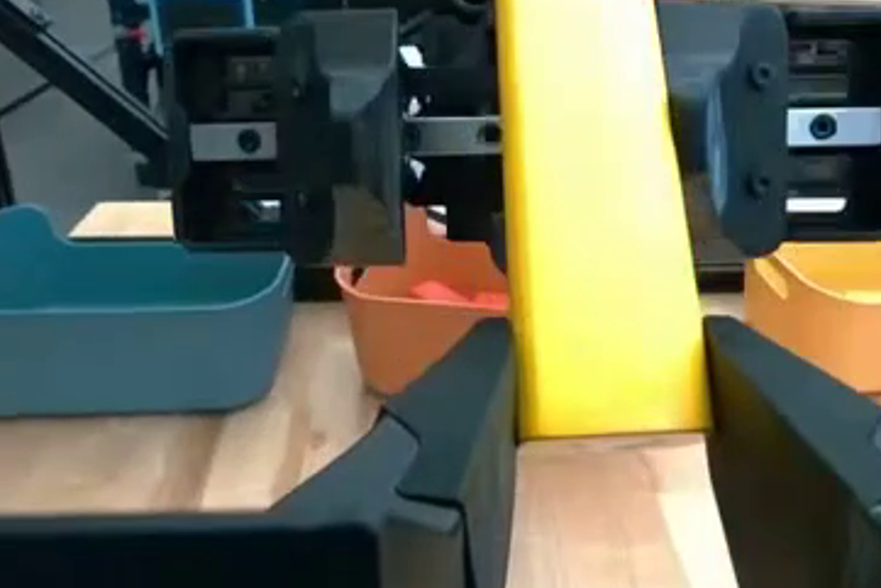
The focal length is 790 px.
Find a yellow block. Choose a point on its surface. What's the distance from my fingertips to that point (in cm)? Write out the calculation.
Where the fingertips would meet: at (605, 348), depth ≈ 10.9 cm
Yellow block: at (604, 286), depth ≈ 10.4 cm
Ahead = object depth - fingertip depth = 10.4 - 10.9 = -0.5 cm
Right of the fingertips ≈ -0.1 cm
Down from the fingertips ≈ -0.9 cm
Distance = √(ahead² + right² + down²) = √((-0.5)² + (-0.1)² + (-0.9)²) = 1.0 cm
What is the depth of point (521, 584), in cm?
36.1
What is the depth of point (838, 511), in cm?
6.6
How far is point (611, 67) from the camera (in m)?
0.120
